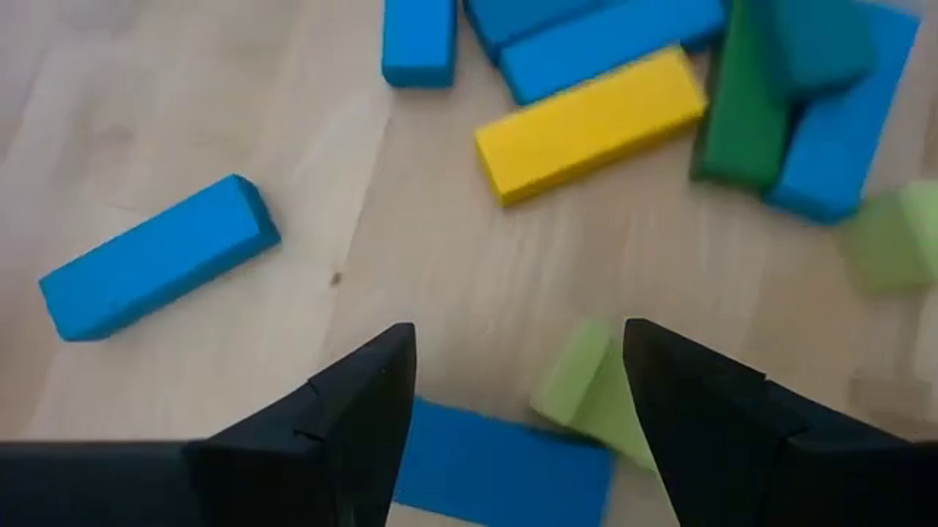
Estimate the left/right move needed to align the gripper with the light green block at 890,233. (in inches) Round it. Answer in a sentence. Lining my fingers up with the light green block at 890,233 takes a sideways move of 5 in to the right.
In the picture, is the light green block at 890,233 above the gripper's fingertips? Yes.
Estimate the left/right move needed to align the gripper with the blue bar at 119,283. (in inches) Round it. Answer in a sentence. Lining my fingers up with the blue bar at 119,283 takes a sideways move of 5 in to the left.
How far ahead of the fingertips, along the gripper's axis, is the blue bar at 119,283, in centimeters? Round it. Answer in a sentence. In the gripper's forward direction, the gap from the tips to the blue bar at 119,283 measures 5 cm.
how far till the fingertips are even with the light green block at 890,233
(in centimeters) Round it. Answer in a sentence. Along where the gripper points, the separation between its tips and the light green block at 890,233 is 4 cm.
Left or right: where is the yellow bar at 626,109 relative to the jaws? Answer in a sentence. To bring the tool in line with the yellow bar at 626,109, nudge it right.
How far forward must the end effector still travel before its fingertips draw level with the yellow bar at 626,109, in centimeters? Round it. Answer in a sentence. The fingertips would draw level with the yellow bar at 626,109 after a forward move of 7 cm.
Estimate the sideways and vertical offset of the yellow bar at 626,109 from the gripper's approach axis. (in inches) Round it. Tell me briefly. It's 2 in to the right and 2 in up.
